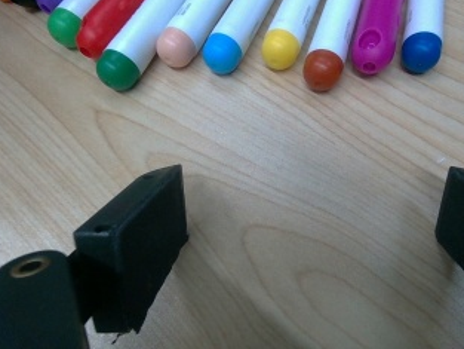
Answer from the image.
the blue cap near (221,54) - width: 1.4 cm
